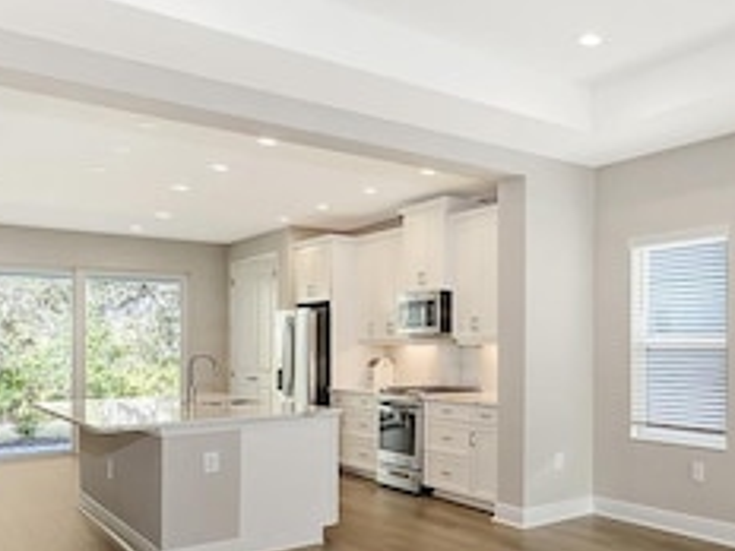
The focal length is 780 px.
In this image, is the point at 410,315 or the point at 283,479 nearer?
the point at 283,479

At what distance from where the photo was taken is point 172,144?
19.7 ft

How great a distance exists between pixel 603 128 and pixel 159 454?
10.2 feet

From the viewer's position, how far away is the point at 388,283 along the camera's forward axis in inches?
310

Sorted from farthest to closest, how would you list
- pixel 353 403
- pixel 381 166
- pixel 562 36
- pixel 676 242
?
pixel 353 403
pixel 381 166
pixel 676 242
pixel 562 36

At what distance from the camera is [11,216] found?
31.2ft

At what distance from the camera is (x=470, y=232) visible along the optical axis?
654cm

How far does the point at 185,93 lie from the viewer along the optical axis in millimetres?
4195

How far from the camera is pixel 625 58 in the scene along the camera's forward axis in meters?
4.21

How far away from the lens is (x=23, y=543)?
566cm

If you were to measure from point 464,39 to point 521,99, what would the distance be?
0.49 meters

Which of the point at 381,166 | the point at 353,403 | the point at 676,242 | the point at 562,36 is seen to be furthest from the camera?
the point at 353,403

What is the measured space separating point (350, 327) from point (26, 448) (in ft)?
13.9

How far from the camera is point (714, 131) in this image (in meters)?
4.42

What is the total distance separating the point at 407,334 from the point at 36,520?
118 inches

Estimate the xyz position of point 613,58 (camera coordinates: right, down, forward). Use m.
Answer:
(1.36, -1.20, 4.24)

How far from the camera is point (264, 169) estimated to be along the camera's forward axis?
664cm

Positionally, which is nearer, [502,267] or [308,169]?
[502,267]

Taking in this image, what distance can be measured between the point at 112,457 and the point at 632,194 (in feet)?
12.7

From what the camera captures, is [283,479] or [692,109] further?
[283,479]

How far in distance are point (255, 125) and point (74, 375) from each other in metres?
6.52

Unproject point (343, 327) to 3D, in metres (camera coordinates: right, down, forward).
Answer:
(-0.14, 0.54, 8.28)

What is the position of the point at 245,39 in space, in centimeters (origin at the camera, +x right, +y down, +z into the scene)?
(-43, -97, 373)
